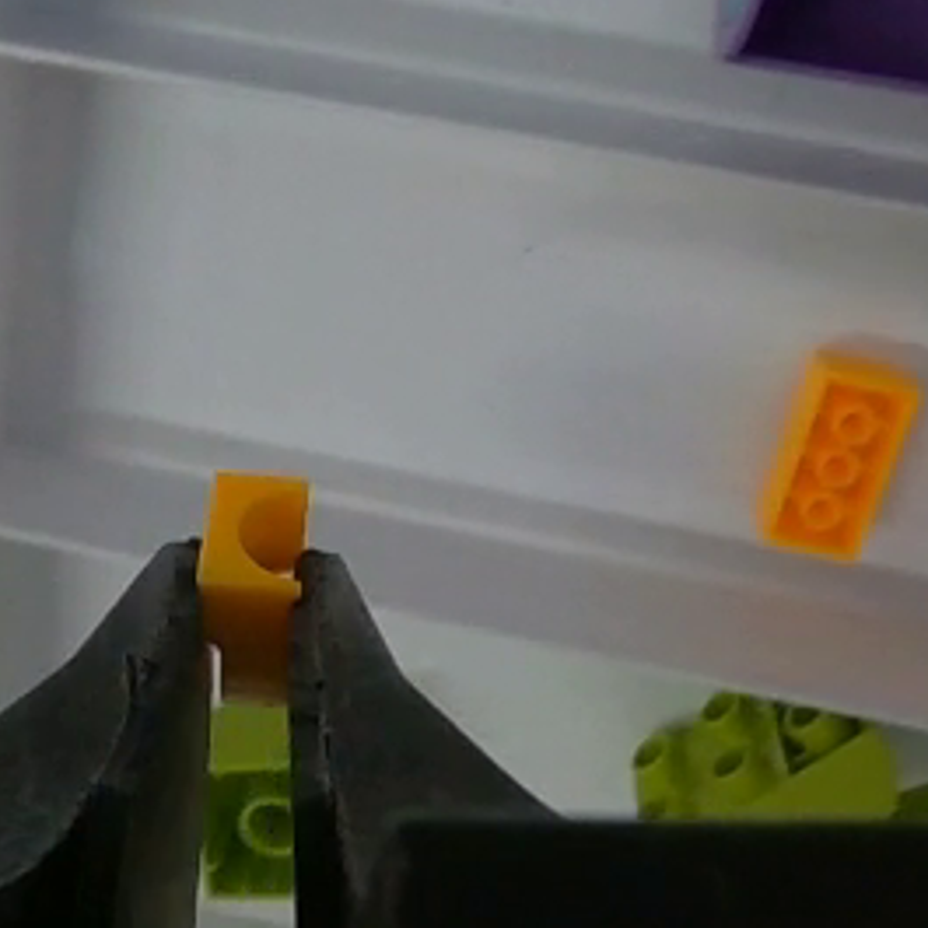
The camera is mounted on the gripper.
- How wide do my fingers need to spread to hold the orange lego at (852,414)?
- 19 mm
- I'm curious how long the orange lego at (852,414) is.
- 33 mm
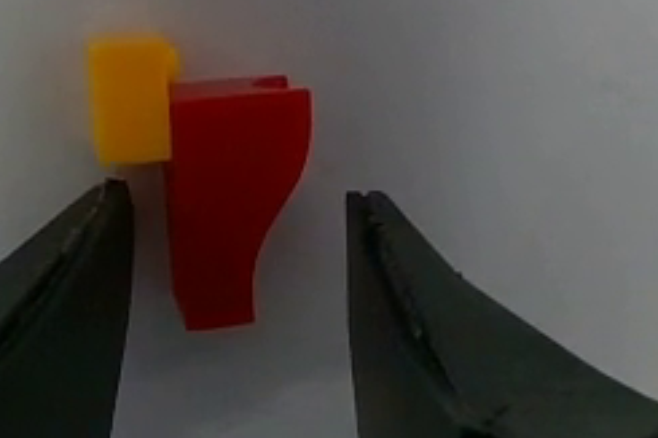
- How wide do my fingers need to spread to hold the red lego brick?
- 16 mm
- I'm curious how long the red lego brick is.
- 35 mm
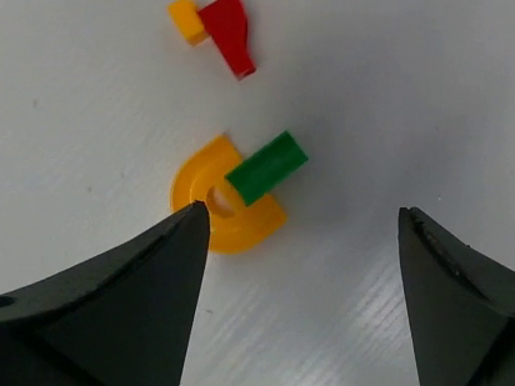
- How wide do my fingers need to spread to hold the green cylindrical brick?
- 16 mm
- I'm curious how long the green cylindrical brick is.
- 31 mm
